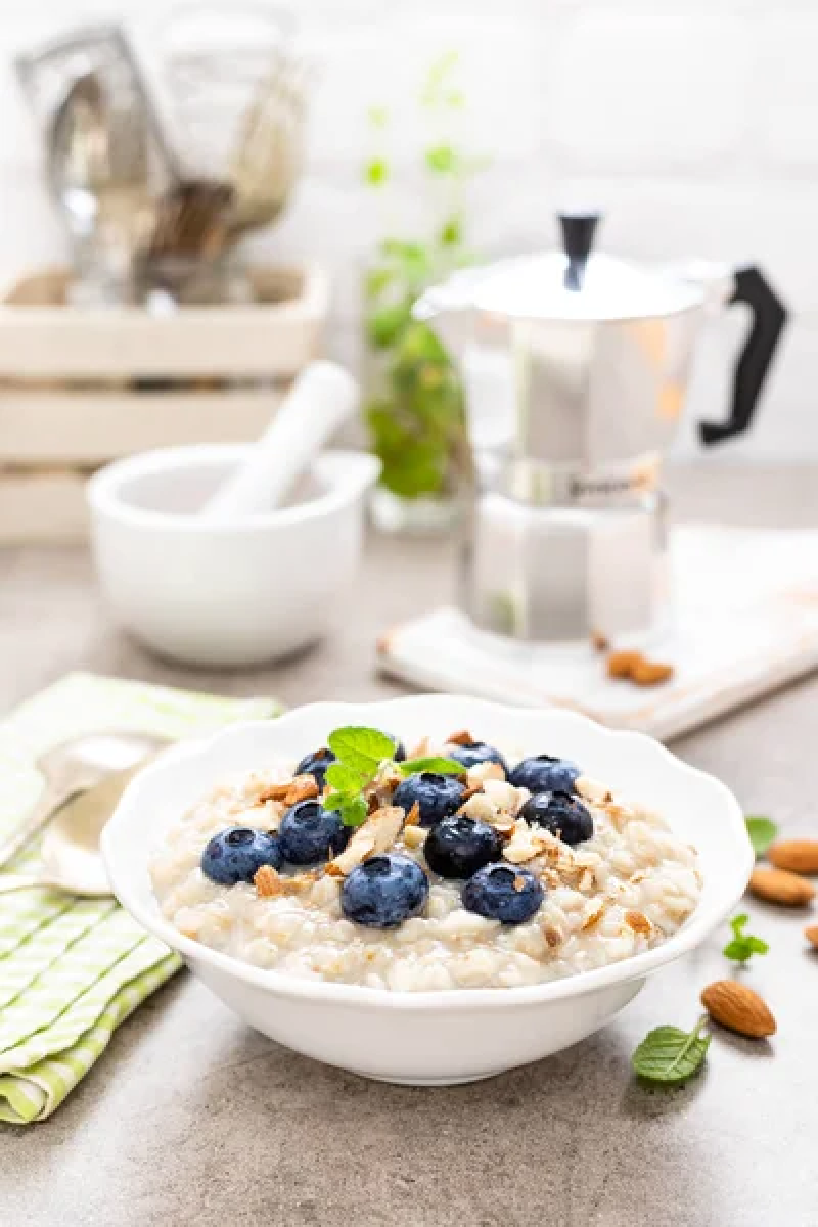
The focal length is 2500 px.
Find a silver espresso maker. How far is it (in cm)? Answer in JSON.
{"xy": [583, 430], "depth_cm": 94.3}
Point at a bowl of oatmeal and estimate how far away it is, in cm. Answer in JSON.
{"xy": [424, 880], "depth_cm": 69.1}
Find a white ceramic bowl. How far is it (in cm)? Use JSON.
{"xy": [434, 1015], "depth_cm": 66.3}
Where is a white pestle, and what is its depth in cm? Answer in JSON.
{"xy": [287, 442], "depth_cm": 100.9}
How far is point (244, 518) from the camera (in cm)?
97.9
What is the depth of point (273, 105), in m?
1.156
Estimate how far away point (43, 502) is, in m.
1.156
